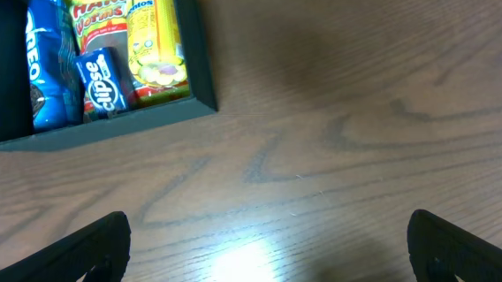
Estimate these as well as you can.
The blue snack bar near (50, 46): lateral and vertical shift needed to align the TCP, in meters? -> 0.235 metres to the left and 0.024 metres up
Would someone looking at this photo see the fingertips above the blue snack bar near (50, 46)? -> no
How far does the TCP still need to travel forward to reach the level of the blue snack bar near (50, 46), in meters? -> 0.245 metres
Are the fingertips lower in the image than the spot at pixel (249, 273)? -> no
